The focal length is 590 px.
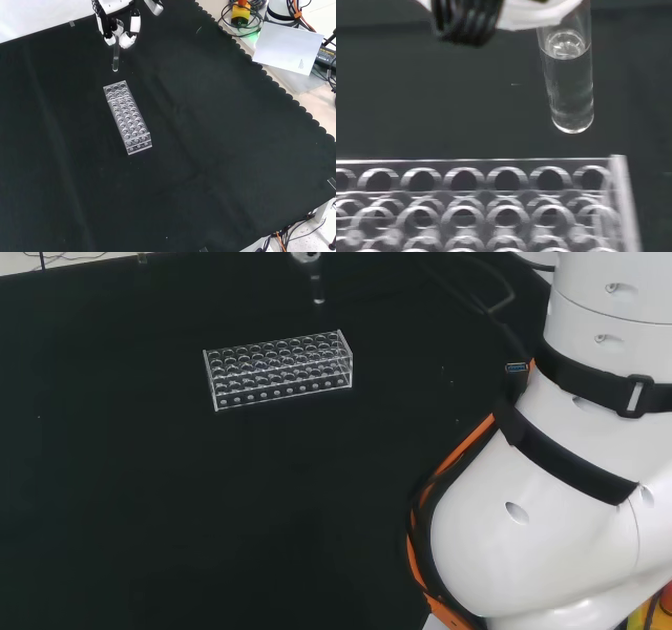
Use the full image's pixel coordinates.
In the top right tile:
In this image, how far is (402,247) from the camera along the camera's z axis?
1.196ft

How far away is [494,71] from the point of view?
0.469 meters

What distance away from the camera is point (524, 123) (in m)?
0.438

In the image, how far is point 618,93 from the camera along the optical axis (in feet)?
1.505

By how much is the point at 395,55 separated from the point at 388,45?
13mm

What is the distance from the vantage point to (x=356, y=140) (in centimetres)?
42.5

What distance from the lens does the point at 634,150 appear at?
427 millimetres

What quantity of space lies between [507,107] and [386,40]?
12.3cm

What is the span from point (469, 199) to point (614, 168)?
100 millimetres

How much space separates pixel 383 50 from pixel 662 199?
9.65 inches

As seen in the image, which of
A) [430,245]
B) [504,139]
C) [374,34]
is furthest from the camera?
[374,34]

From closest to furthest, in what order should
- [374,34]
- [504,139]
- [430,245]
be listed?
[430,245], [504,139], [374,34]

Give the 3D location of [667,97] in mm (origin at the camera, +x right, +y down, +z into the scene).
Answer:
(124, -22, 457)

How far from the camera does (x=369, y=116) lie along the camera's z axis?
43.7 centimetres

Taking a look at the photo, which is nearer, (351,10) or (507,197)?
(507,197)

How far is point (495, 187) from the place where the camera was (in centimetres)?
39.9

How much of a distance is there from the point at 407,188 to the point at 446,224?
0.038 m

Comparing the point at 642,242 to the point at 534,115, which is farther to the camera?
the point at 534,115

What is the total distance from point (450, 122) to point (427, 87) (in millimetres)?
39

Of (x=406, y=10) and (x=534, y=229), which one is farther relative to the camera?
(x=406, y=10)

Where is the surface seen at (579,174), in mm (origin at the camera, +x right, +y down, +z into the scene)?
(50, 33, 402)

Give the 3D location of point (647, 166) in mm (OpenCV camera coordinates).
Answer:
(99, 28, 419)

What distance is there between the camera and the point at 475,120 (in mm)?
439
